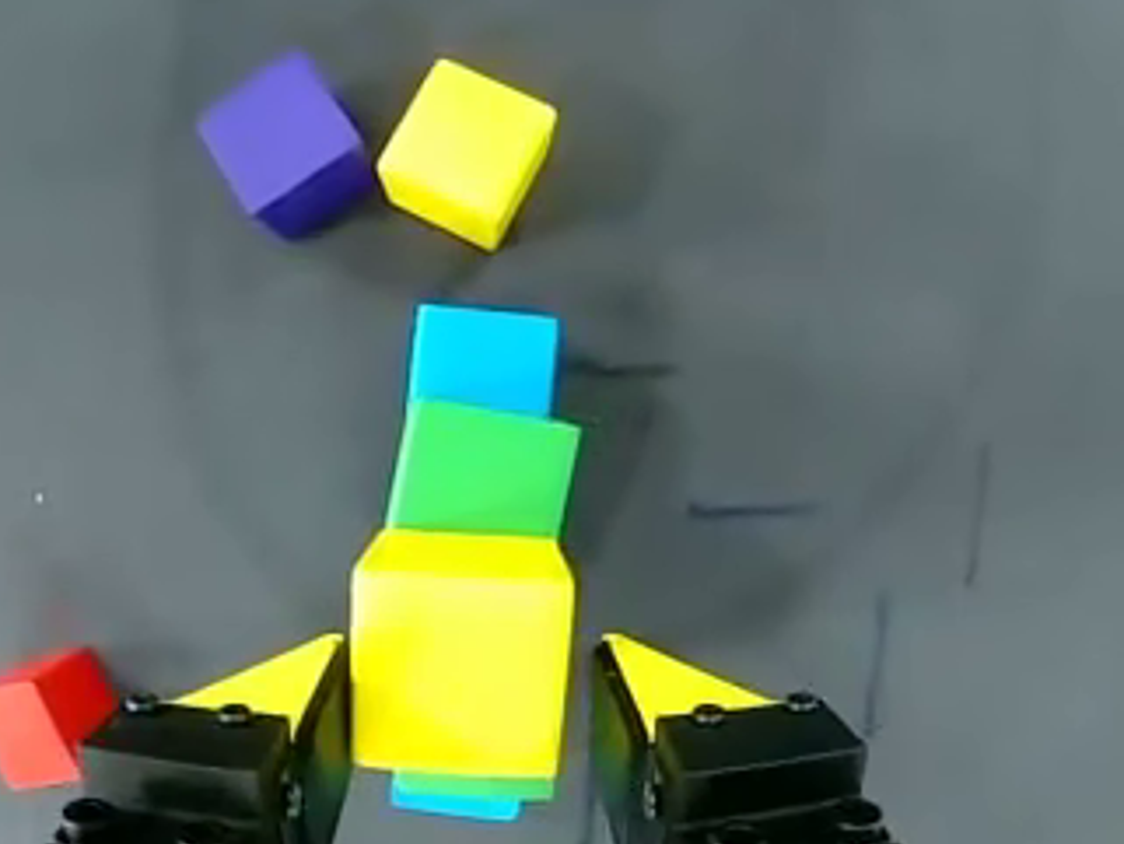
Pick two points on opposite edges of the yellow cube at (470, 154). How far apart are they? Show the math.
Physical size ≈ 3.3 cm
Endpoints: (399, 119), (531, 185)
Size in the image = √((531 - 399)² + (185 - 119)²) = 148 px
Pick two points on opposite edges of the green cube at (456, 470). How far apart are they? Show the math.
Physical size ≈ 2.9 cm
Endpoints: (397, 460), (566, 489)
Size in the image = √((566 - 397)² + (489 - 460)²) = 171 px
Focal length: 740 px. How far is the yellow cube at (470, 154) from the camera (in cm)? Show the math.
Depth = focal length × physical size / size in the image = 740 × 3.3 / 148 = 16.5 cm
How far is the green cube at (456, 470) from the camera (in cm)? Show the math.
Depth = focal length × physical size / size in the image = 740 × 2.9 / 171 = 12.5 cm
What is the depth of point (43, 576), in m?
0.18
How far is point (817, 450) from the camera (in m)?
0.18
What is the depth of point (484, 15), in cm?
18.6
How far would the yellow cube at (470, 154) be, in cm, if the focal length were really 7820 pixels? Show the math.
Depth = focal length × physical size / size in the image = 7820 × 3.3 / 148 = 174.4 cm
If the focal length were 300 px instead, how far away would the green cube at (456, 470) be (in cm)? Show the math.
Depth = focal length × physical size / size in the image = 300 × 2.9 / 171 = 5.1 cm
